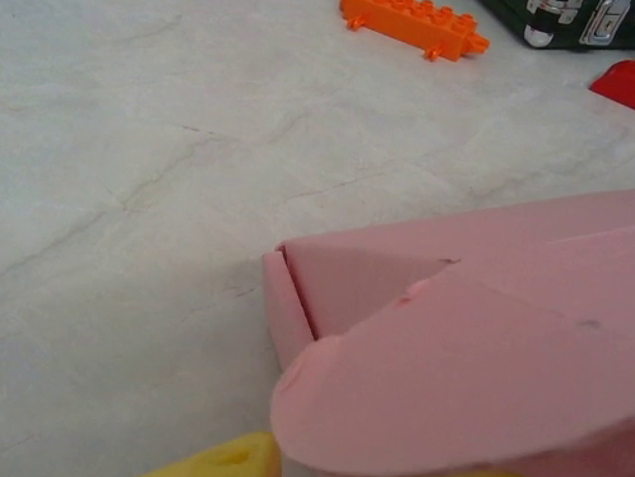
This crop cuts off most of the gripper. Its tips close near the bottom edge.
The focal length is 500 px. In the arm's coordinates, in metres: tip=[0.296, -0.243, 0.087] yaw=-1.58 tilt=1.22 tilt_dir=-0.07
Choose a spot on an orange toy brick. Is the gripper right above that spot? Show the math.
Orange toy brick: at (435, 29)
Going straight down, the gripper lands at: (323, 460)
Gap right in the picture ≈ 0.090 m
Gap up in the picture ≈ 0.330 m
Picture right, in the arm's axes = (cos(yaw), sin(yaw)) = (cos(-1.58), sin(-1.58)) = (-0.009, -1.000)
Picture up, in the arm's axes = (-sin(yaw), cos(yaw)) = (1.000, -0.009)
Move = gap right × picture right + gap up × picture up = 0.090 × (-0.009, -1.000) + 0.330 × (1.000, -0.009) = (0.329, -0.093) m
New position = tip + move = (0.296, -0.243) + (0.329, -0.093) = (0.625, -0.336) m
Length of the move = √(0.329² + (-0.093)²) = 0.342 m
Lined up (within 0.02 m)? 0.342 ≥ 0.02, so no
